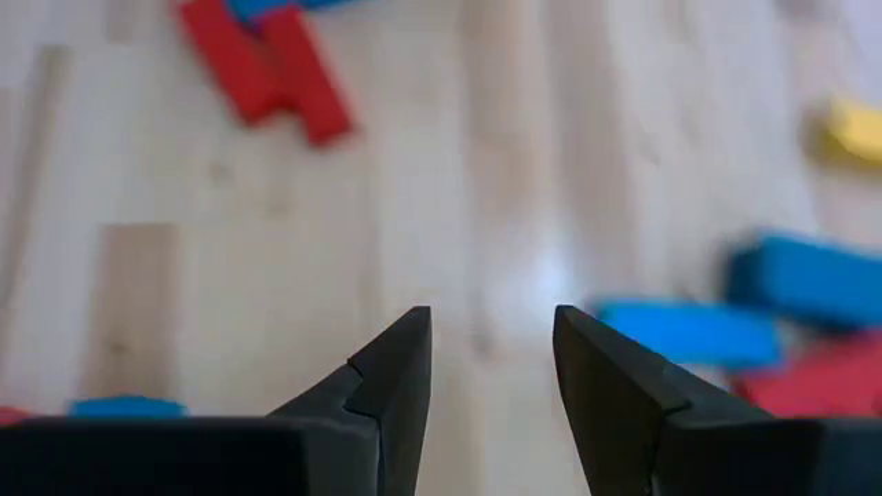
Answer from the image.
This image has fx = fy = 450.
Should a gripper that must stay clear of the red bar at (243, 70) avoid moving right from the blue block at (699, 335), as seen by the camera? no
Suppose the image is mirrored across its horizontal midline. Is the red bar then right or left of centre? left
